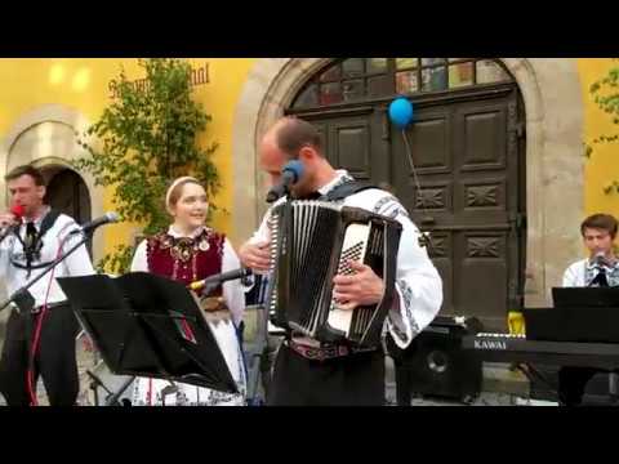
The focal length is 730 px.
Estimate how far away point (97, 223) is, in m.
3.639
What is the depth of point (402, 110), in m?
7.002
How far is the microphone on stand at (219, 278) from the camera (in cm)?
287.3
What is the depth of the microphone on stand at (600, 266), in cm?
473.4
